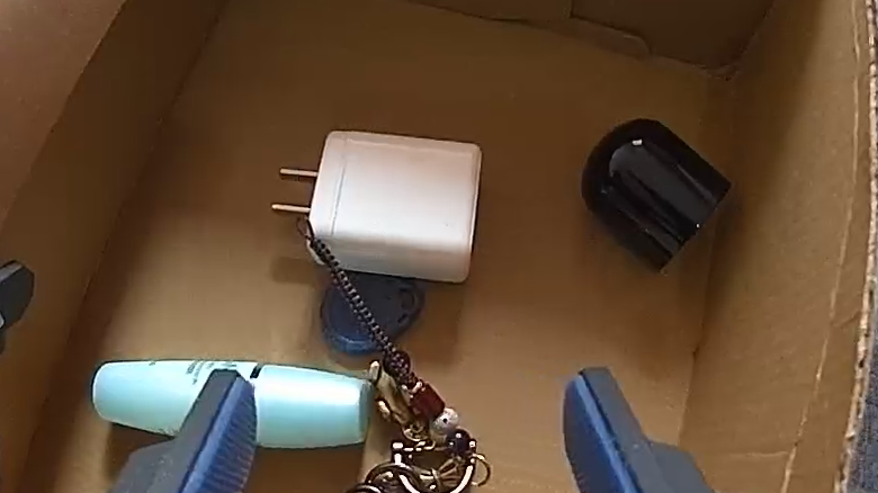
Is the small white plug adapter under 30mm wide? No.
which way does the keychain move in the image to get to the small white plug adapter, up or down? Up.
